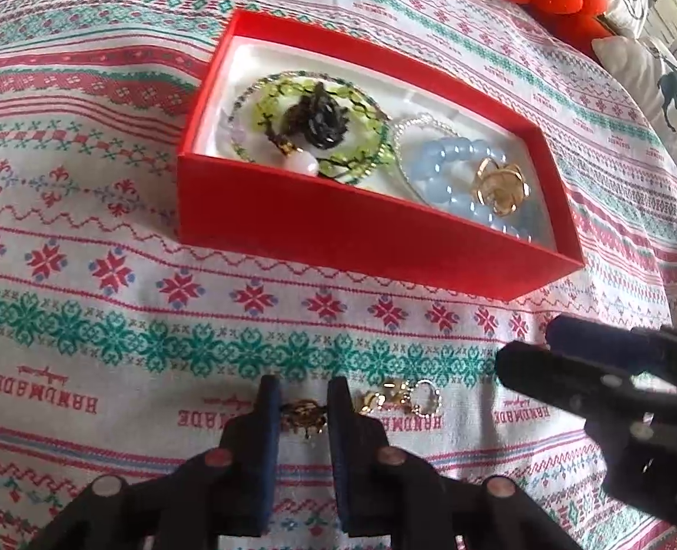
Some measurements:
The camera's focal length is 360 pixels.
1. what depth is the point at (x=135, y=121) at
13.8 centimeters
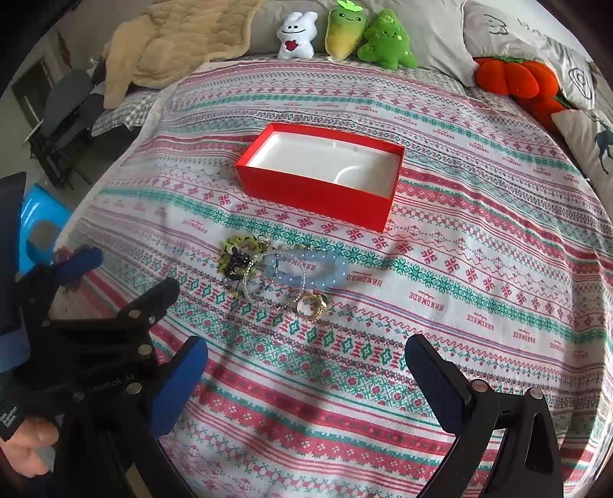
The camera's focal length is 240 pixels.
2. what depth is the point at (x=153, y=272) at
25.0 centimeters
